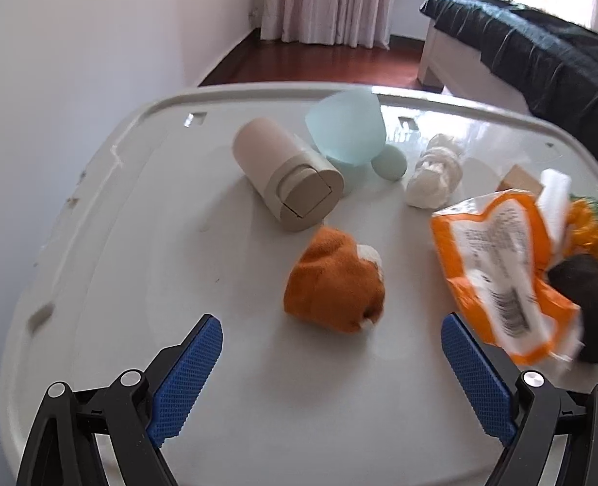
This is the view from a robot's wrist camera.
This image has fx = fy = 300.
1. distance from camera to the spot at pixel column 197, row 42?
86.3 cm.
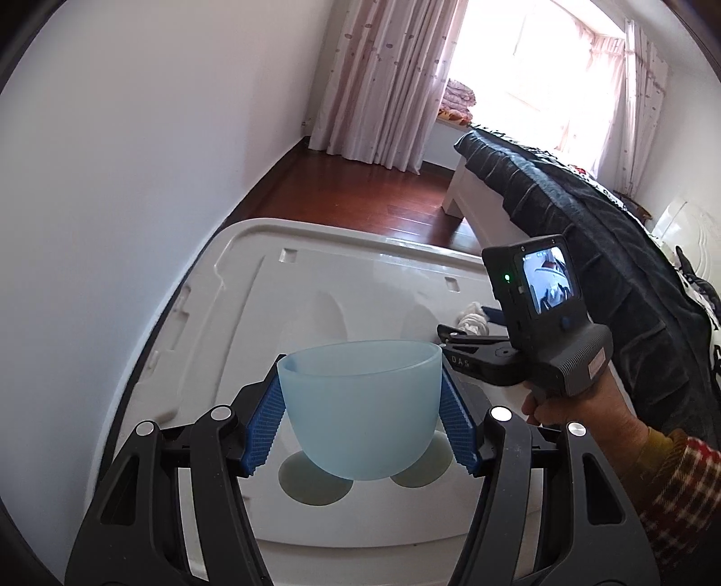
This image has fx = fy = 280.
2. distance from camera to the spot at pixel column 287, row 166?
144.7 cm.
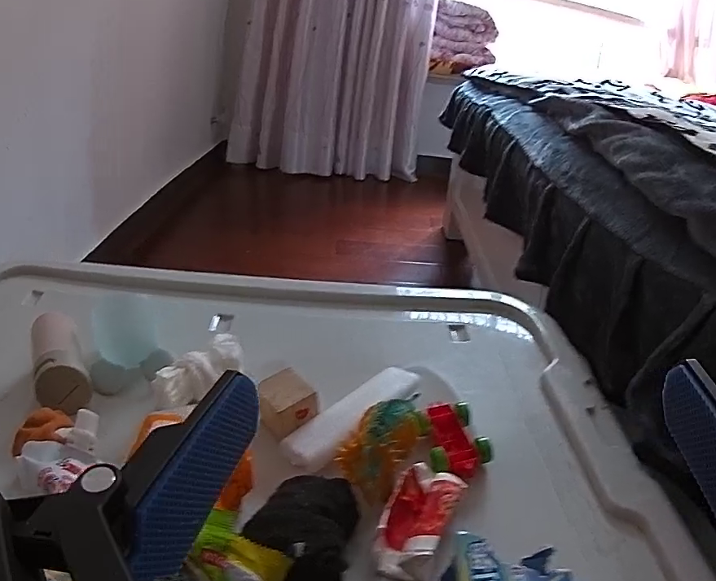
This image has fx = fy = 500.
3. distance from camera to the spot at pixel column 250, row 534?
23.3 cm.
